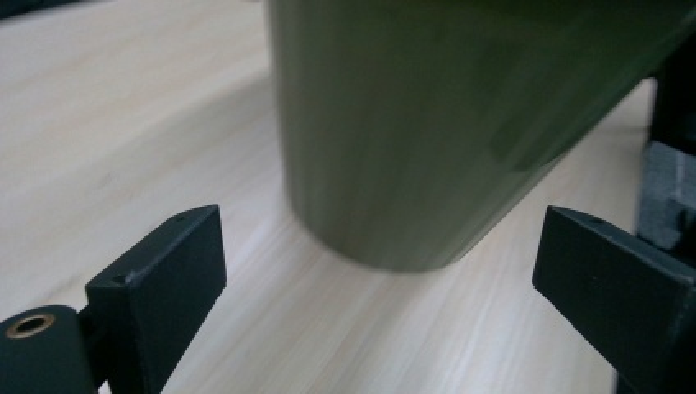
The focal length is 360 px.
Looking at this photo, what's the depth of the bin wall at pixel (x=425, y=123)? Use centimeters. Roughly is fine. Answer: 14 centimeters.
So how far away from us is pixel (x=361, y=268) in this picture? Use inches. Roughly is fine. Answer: 9 inches.
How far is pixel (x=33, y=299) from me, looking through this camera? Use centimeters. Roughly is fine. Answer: 19 centimeters.
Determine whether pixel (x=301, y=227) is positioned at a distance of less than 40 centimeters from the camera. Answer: Yes.
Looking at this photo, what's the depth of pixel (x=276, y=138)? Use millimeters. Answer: 303 millimeters.
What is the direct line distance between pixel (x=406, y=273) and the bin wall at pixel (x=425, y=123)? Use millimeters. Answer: 130 millimeters.
